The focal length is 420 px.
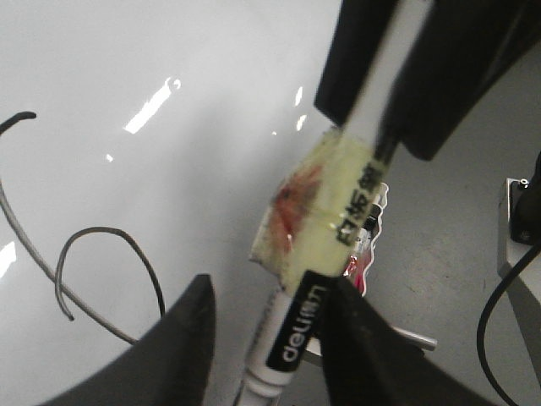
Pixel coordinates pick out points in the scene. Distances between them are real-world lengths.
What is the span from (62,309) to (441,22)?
0.168m

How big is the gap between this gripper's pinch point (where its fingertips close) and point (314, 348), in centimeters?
10.0

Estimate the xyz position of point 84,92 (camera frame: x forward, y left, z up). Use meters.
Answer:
(0.199, 0.089, 0.044)

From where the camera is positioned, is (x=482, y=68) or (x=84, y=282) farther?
(x=84, y=282)

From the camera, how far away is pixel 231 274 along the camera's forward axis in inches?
9.19

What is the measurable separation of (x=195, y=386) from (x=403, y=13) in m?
0.092

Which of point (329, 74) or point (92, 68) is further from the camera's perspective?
point (92, 68)

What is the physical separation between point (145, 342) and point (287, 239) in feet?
0.114

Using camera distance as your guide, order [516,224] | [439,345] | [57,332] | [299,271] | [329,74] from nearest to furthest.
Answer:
1. [299,271]
2. [329,74]
3. [57,332]
4. [516,224]
5. [439,345]

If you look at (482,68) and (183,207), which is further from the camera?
(183,207)

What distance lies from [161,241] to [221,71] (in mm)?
119

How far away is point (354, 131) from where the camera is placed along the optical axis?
100 millimetres

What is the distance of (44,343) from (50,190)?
0.201ft

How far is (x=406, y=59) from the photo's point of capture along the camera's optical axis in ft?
0.322

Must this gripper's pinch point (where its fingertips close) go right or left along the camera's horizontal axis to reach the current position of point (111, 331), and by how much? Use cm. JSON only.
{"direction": "left", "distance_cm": 6.9}

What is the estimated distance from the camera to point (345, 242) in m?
0.091

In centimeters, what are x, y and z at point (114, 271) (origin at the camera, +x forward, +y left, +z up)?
(18.9, 7.1, -3.8)

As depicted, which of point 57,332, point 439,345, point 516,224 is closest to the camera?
point 57,332

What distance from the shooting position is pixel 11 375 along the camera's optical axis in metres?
0.153

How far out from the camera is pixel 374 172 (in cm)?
9.3

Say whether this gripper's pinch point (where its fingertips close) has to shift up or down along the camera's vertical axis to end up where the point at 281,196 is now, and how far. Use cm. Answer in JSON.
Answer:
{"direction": "up", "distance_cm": 3.1}

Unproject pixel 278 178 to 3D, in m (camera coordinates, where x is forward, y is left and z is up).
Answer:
(0.281, -0.005, 0.005)

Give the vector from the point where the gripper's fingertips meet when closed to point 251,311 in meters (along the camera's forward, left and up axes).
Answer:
(0.100, 0.010, -0.032)

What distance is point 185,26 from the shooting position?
254 millimetres

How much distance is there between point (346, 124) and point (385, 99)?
0.036 ft

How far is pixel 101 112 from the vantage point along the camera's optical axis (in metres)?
0.203

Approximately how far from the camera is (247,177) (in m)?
0.261
